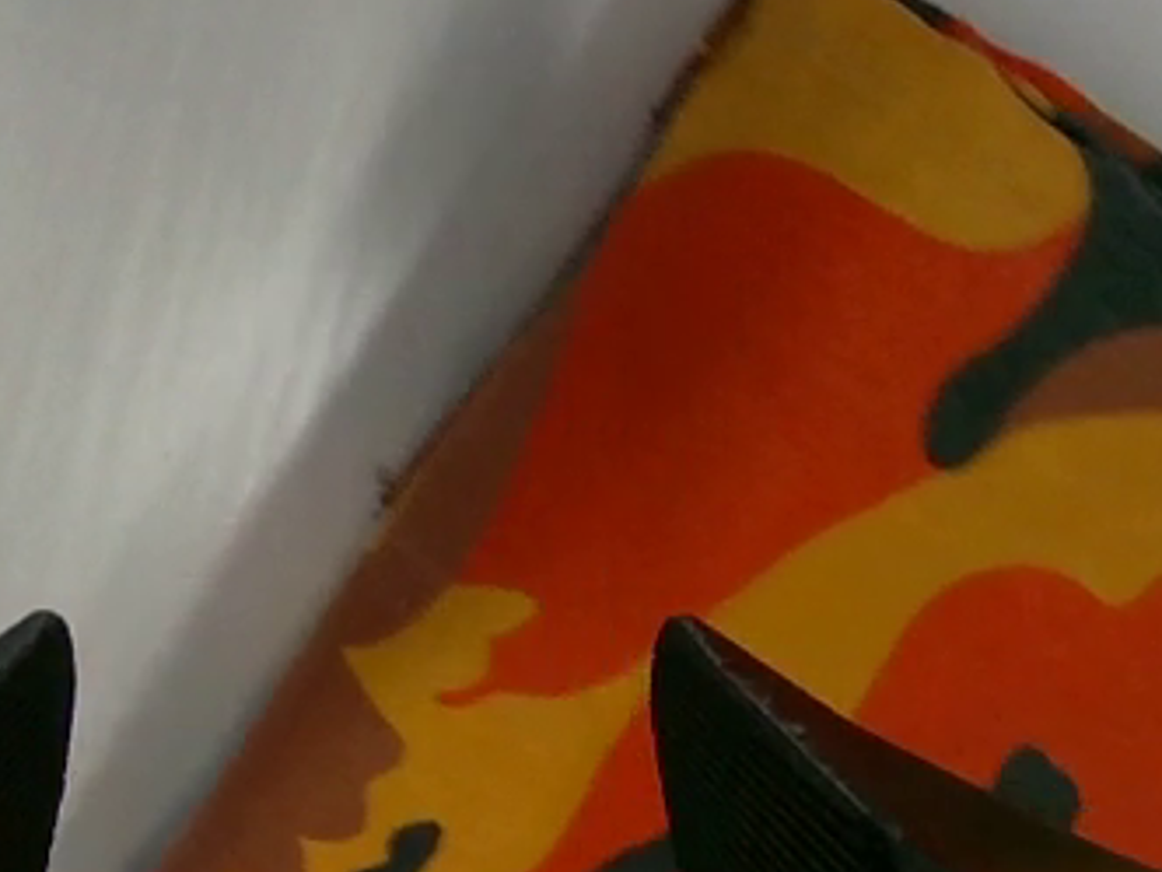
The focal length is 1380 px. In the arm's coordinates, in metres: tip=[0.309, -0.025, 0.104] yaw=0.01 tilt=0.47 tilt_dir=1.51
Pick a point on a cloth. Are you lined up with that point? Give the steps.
Cloth: pixel (918, 390)
Where the gripper would land: (343, 379)
Gap right in the picture: about 0.081 m
Gap up in the picture: about 0.011 m
Picture right, in the arm's axes = (cos(yaw), sin(yaw)) = (cos(0.01), sin(0.01)) = (1.000, 0.010)
Picture up, in the arm's axes = (-sin(yaw), cos(yaw)) = (-0.010, 1.000)
Move = gap right * picture right + gap up * picture up = 0.081 * (1.000, 0.010) + 0.011 * (-0.010, 1.000) = (0.081, 0.012) m
Goal = tip + move = (0.309, -0.025) + (0.081, 0.012) = (0.390, -0.013) m
Length of the move = sqrt(0.081^2 + 0.012^2) = 0.082 m
Lined up (within 0.02 m)? 0.082 >= 0.02, so no
